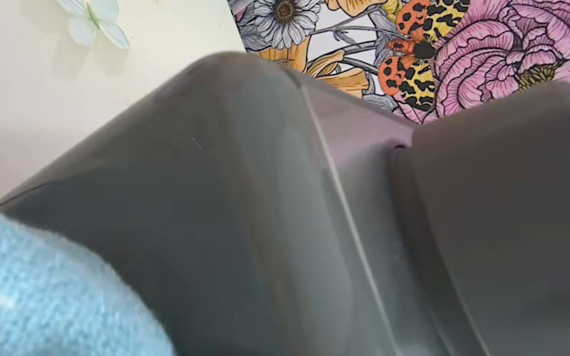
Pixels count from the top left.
### Estimate the camera's range to the surface at <15, 287>.
7.3 cm

### Which one is deeper in the image, the surface at <520, 32> or the surface at <527, 139>?
The surface at <520, 32>

### Tell me the distance between the camera and the surface at <526, 8>.
69.4 cm

### I need to know if the surface at <402, 198> is closer than 6 cm to the camera. (Y/N)
N

### Find the distance between the surface at <40, 50> and the camera.
39.9 cm

### Could you tell me how far apart the surface at <527, 139> and the surface at <40, 50> really are?
40.8 cm

